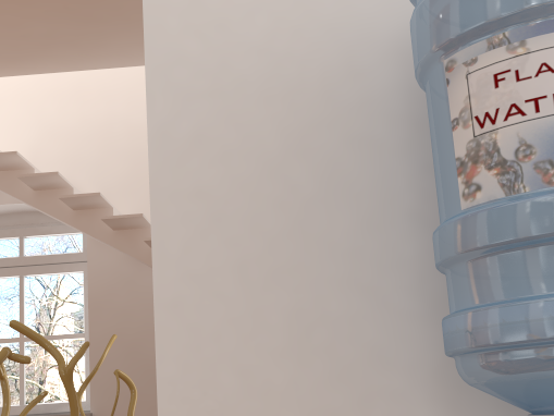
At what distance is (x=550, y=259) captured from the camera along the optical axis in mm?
921

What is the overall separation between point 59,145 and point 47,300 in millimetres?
2432

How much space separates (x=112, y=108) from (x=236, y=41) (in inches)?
270

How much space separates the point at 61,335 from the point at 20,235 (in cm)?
94

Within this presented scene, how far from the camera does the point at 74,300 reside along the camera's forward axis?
992cm

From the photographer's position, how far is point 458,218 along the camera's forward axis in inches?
39.5

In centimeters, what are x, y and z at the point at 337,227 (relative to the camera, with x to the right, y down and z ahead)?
(8, 3, 134)

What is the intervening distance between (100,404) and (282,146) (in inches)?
260

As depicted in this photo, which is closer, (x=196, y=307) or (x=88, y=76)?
(x=196, y=307)

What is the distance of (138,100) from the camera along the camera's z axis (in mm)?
8116

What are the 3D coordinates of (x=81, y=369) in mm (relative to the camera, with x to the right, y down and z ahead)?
(-1980, 1630, 9778)

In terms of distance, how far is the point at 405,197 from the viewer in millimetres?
1346

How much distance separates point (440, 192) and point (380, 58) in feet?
1.22

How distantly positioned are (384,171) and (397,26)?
218 millimetres

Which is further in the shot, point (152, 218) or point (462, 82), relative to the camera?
point (152, 218)

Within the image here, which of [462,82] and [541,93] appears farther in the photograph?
[462,82]

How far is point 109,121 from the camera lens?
8.09 metres

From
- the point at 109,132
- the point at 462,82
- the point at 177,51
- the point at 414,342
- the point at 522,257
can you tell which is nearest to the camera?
the point at 522,257

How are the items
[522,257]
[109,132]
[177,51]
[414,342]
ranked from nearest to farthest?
1. [522,257]
2. [414,342]
3. [177,51]
4. [109,132]

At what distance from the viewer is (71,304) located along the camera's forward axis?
390 inches

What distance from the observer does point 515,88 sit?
3.16 ft

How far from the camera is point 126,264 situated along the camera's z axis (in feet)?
25.7

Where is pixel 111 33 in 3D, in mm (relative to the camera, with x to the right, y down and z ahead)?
(-1082, -1142, 6254)
